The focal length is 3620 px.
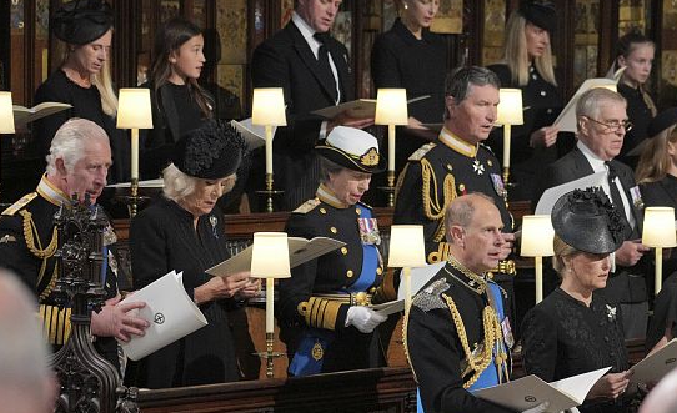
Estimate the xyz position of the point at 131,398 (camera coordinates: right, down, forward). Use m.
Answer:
(-0.54, 0.50, 9.48)

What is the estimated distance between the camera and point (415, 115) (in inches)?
659

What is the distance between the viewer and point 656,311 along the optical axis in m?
12.2

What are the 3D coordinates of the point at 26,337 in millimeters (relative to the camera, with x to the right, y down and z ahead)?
(-386, 162, 4491)

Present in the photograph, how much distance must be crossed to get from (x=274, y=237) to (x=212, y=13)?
7930 mm

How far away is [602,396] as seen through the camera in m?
10.7

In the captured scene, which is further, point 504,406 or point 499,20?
point 499,20

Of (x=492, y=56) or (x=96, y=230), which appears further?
(x=492, y=56)

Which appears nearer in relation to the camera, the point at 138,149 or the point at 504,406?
the point at 504,406

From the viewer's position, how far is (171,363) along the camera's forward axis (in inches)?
453

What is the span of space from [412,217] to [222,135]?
2103 millimetres

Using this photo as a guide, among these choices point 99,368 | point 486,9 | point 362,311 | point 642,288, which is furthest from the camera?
point 486,9

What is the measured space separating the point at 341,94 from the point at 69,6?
2.02 m

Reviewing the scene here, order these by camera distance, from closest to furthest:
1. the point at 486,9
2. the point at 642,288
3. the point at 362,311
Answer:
the point at 362,311
the point at 642,288
the point at 486,9

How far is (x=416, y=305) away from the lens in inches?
400

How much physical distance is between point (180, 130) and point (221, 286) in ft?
13.6

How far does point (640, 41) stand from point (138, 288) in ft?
22.9

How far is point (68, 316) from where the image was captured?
10.6 metres

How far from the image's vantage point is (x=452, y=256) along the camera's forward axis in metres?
10.4

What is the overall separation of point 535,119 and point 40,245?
6.37m

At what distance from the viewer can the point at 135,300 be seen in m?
10.7

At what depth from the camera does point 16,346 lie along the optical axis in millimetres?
4453

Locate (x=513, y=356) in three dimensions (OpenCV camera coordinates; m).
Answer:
(0.58, 0.50, 11.96)
